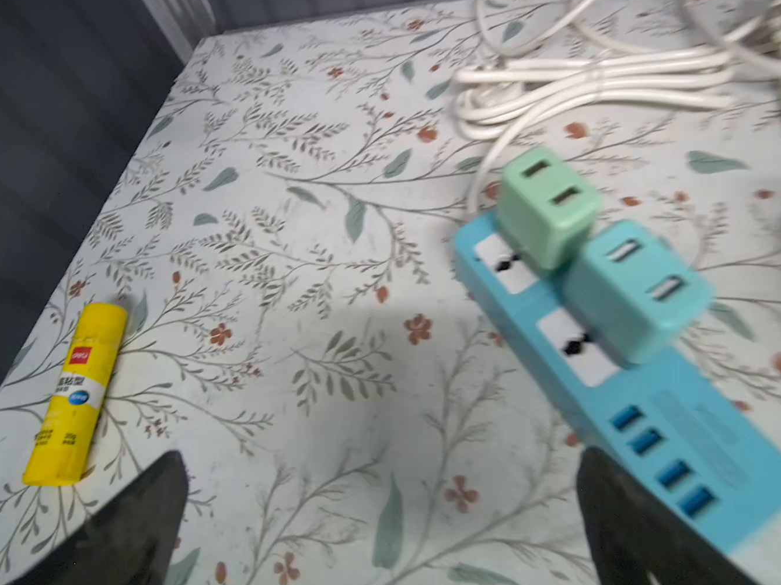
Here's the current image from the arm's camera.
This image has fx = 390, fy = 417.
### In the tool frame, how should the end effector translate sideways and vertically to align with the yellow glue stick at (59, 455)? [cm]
Left: 17 centimetres and down: 10 centimetres.

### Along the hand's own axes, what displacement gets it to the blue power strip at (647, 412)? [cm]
Right: 11 centimetres, down: 4 centimetres and forward: 5 centimetres.

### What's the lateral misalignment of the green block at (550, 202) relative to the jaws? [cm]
Right: 7 centimetres.

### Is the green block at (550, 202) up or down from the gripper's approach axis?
Up.

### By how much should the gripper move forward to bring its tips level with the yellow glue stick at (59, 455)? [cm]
Approx. 8 centimetres.

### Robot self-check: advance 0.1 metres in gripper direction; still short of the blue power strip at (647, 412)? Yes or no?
No.

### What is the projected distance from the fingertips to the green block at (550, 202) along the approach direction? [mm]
Approx. 93 millimetres.

